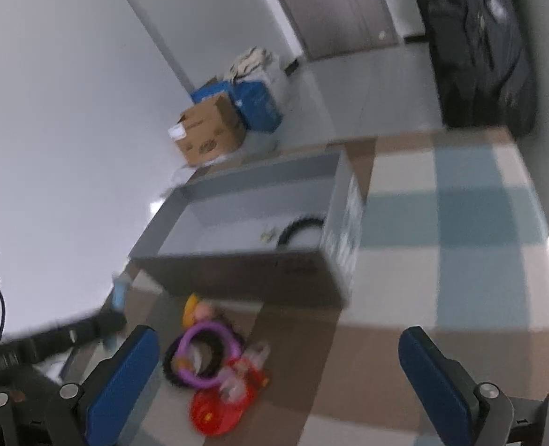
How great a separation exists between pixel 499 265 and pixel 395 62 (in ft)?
6.44

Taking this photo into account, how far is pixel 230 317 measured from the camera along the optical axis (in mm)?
220

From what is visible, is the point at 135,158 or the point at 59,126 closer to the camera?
the point at 59,126

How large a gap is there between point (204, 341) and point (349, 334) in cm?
11.2

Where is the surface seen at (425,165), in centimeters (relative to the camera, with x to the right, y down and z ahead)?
(14.2, -5.7, 24.4)

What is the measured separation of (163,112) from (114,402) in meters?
1.35

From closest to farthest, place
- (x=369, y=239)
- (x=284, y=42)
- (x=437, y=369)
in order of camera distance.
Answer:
(x=437, y=369) → (x=369, y=239) → (x=284, y=42)

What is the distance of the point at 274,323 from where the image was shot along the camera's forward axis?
0.20 meters

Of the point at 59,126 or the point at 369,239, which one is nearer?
the point at 369,239

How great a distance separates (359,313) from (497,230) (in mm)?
119

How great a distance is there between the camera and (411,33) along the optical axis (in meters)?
1.74

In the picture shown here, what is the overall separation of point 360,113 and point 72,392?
1413 mm

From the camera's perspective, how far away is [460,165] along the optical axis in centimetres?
22.4

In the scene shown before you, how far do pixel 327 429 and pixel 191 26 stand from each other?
177.5cm

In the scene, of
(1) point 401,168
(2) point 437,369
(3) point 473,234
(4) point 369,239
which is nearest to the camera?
(2) point 437,369

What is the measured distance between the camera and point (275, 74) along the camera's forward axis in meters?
1.46

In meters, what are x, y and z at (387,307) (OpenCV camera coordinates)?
(0.072, 0.053, 0.169)

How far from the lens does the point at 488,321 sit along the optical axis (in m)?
0.13

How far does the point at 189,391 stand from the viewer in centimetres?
18.3

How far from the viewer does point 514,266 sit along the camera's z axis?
0.457ft

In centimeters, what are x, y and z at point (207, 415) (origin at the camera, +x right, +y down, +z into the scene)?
(-4.5, 12.5, 15.6)

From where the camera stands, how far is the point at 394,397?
0.13m
